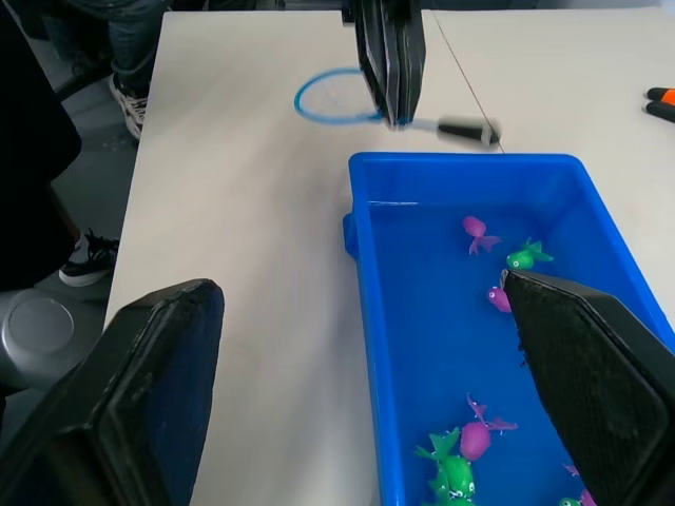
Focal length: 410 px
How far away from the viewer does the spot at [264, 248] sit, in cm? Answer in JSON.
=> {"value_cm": 36.8}
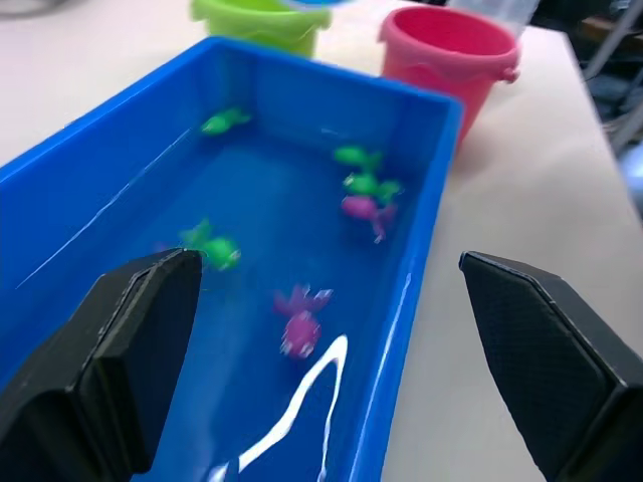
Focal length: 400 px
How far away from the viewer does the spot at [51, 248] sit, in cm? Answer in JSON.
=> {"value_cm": 19.7}
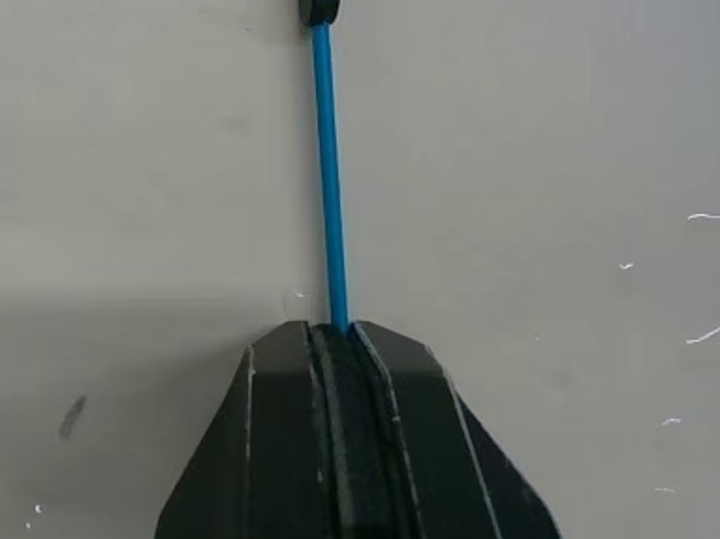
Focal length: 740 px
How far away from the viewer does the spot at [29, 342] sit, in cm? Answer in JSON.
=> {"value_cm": 9.9}
